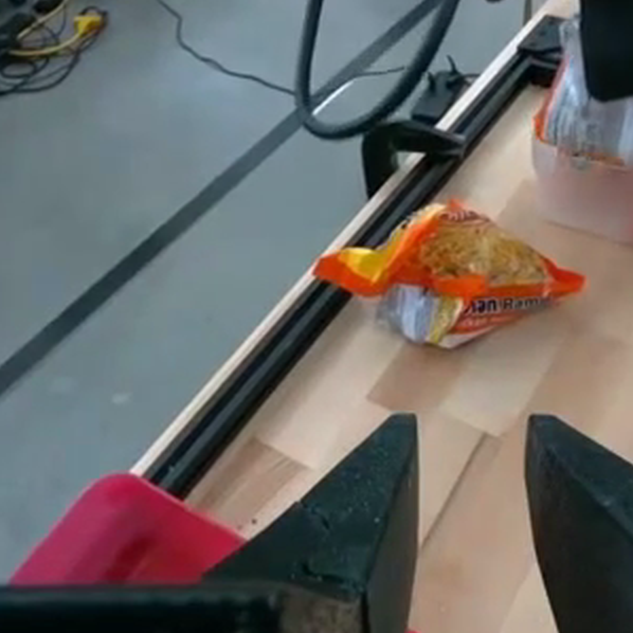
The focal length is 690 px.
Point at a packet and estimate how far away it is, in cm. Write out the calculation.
Pixel: (458, 278)
Endpoints: (419, 212), (476, 334)
Size in pixels = √((476 − 419)² + (334 − 212)²) = 135 px
Real size ≈ 8.1 cm
Depth = focal length × real size / size in pixels = 690 × 8.1 / 135 = 41.4 cm
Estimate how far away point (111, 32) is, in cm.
261.8
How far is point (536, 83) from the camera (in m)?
0.600
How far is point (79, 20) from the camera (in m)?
2.651
